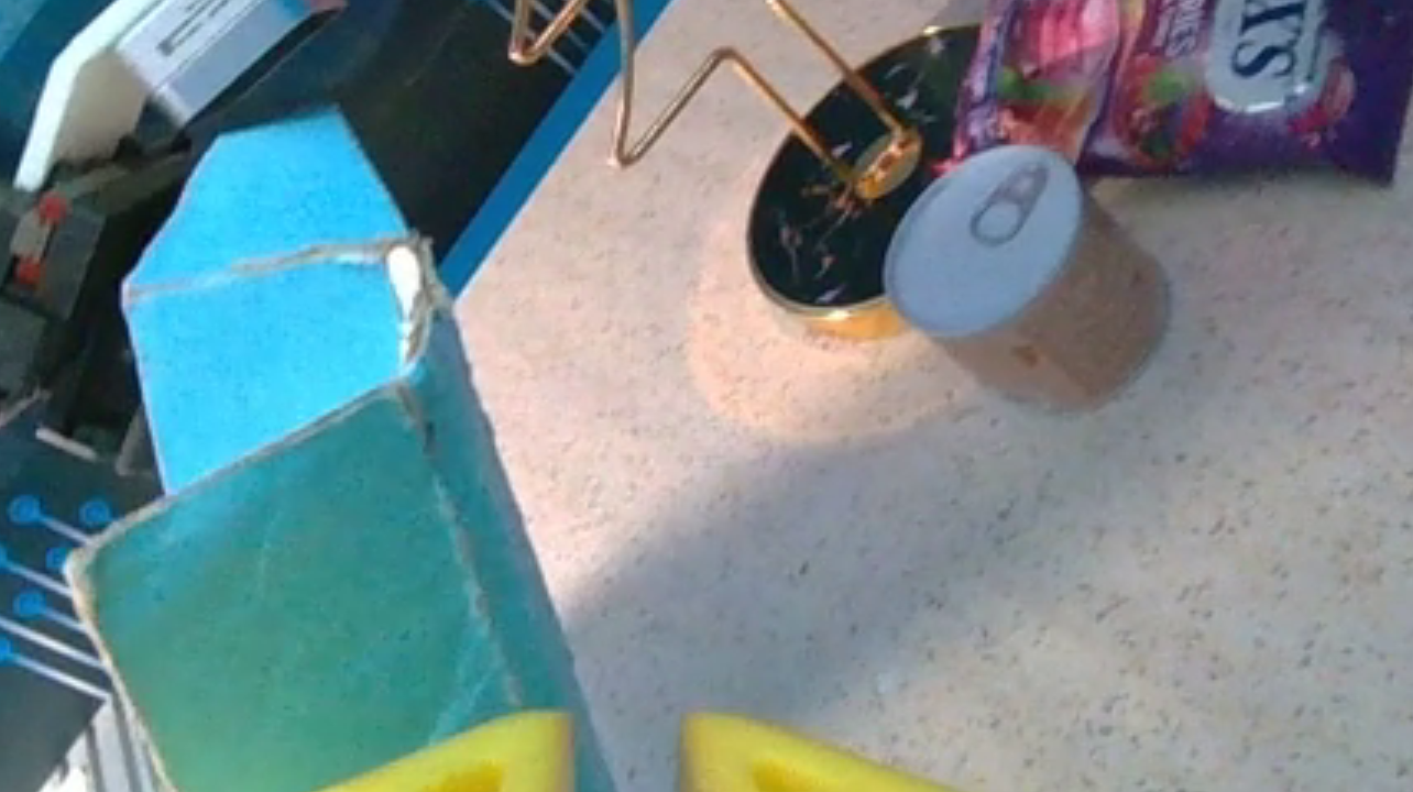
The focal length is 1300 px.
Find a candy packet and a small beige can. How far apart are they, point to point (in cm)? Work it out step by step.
Candy packet: at (1249, 37), depth ≈ 43.8 cm
Small beige can: at (1015, 268), depth ≈ 42.1 cm
Difference across the image ≈ 11.7 cm
Depth difference = 43.8 - 42.1 = 1.7 cm
Distance = √(difference across the image² + depth difference²) = √(11.7² + 1.7²) = 11.8 cm
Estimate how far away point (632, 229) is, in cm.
73.0
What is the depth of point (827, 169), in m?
0.594
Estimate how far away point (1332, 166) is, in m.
0.417
